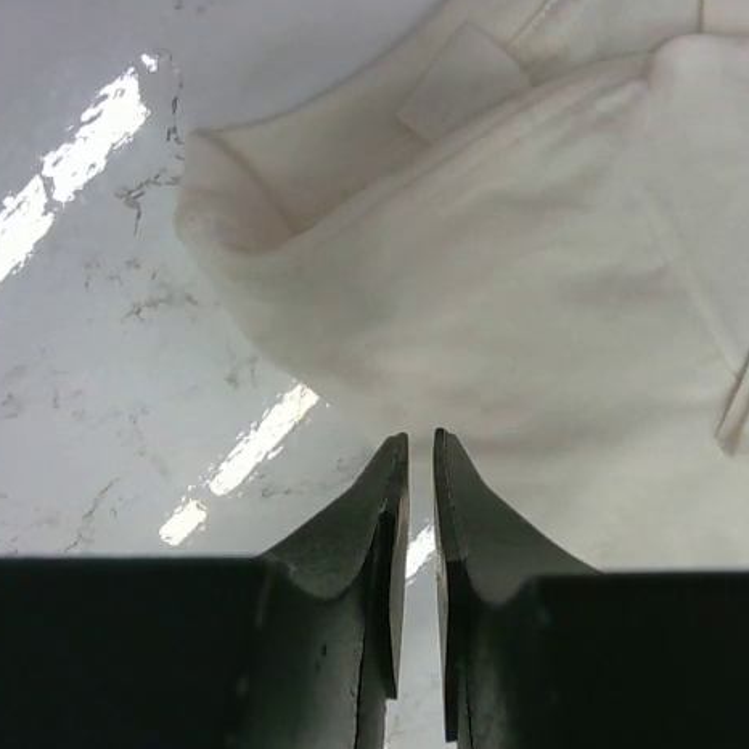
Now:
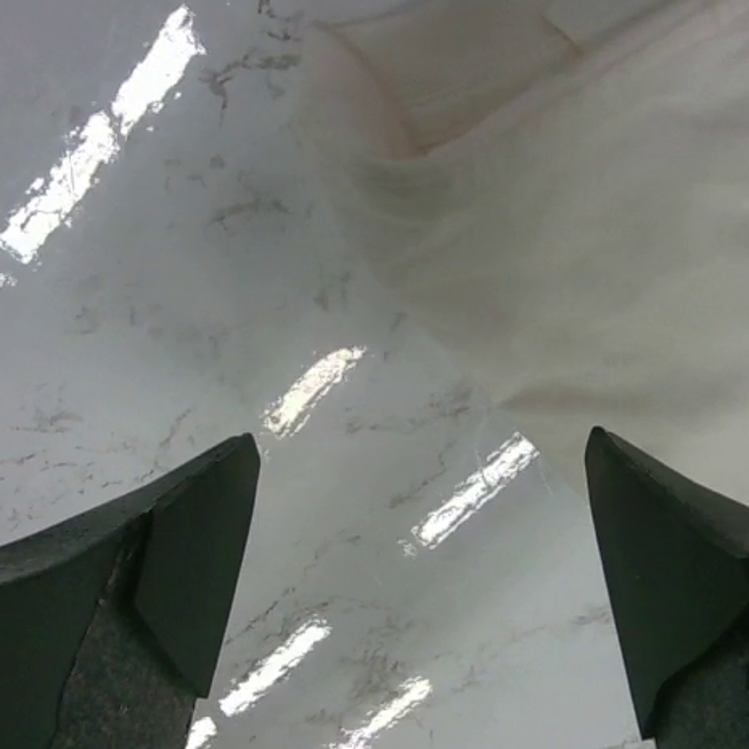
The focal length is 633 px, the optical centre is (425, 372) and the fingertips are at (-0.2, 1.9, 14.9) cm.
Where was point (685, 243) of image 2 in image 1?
[538, 302]
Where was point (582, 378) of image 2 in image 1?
[465, 428]
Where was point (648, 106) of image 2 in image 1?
[479, 193]
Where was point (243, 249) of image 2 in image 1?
[159, 338]
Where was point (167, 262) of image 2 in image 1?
[89, 351]
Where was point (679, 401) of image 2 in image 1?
[556, 440]
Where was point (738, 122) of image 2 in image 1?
[566, 200]
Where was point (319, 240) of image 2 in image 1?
[227, 327]
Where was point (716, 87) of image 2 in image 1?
[542, 172]
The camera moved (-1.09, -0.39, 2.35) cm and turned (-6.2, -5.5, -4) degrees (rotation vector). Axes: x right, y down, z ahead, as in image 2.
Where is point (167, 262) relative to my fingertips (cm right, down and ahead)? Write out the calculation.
In image 1: (89, 351)
Lens distortion: small
Without the rotation = (89, 351) rotated by (6.2, 5.5, 4) degrees = (165, 264)
Disparity in x = 165 - 167 = -2 px, too small to triangulate
Estimated depth ≈ 15.1 cm
Right of the camera = (x - centre x) * depth / focal length = (167 - 425) * 15.1 / 633 = -6.2 cm
Down from the camera = (y - centre y) * depth / focal length = (262 - 372) * 15.1 / 633 = -2.6 cm
From the fingertips = (right, down, depth) - fingertips = (-6.2, -2.6, 15.1) - (-0.2, 1.9, 14.9) = (-6.0, -4.5, 0.2) cm
Would the fingertips close on that exact spot? no
